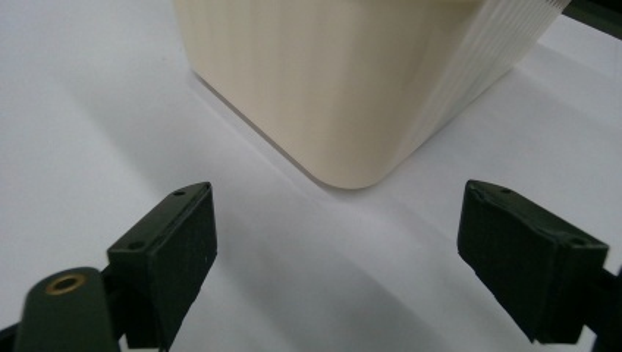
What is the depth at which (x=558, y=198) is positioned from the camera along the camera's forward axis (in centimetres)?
18.0

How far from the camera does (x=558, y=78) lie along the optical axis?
0.862 ft

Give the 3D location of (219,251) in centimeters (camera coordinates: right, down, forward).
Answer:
(-3.6, 3.0, 12.6)

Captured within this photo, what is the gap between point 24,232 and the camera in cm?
11.7

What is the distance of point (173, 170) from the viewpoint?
144mm

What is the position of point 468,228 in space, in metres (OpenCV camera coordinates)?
(0.046, 0.015, 0.092)

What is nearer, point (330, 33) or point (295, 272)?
point (330, 33)

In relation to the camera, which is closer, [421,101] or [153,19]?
[421,101]

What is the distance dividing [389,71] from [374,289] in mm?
84

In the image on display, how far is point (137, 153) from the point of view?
0.479 ft

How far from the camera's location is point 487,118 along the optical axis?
21.2cm

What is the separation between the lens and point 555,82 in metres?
0.258

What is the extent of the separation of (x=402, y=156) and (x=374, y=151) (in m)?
0.032

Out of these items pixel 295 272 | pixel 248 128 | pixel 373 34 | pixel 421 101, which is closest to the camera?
pixel 373 34

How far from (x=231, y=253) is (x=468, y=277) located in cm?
10.2

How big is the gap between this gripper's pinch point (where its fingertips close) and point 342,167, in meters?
0.023

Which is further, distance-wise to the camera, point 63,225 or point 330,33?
point 63,225

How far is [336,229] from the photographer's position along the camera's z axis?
14.1 centimetres

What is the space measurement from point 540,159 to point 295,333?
183mm

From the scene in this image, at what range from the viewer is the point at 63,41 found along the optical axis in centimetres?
18.1

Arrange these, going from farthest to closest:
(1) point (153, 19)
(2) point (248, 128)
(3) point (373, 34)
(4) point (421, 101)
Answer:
(1) point (153, 19) → (2) point (248, 128) → (4) point (421, 101) → (3) point (373, 34)

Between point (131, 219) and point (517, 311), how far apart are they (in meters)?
0.132

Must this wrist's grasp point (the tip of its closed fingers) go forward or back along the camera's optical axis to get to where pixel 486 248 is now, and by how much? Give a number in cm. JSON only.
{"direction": "back", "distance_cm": 2.7}

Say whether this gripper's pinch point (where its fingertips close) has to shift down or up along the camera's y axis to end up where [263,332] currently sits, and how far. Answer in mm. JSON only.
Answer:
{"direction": "down", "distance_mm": 48}

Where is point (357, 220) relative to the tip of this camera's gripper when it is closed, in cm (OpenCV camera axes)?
(1.3, 1.4, 3.4)

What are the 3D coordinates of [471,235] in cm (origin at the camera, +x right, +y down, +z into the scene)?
(4.6, 1.7, 9.2)

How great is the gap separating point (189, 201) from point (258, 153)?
7.9 cm
